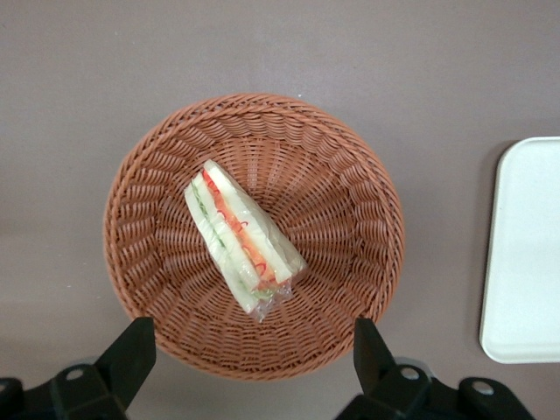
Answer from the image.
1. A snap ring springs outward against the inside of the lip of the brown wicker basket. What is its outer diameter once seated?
27.2 centimeters
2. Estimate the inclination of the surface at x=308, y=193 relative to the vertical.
84 deg
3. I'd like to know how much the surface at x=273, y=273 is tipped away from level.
21 deg
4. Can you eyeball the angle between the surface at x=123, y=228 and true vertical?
27 deg
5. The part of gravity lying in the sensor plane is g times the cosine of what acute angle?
78 deg
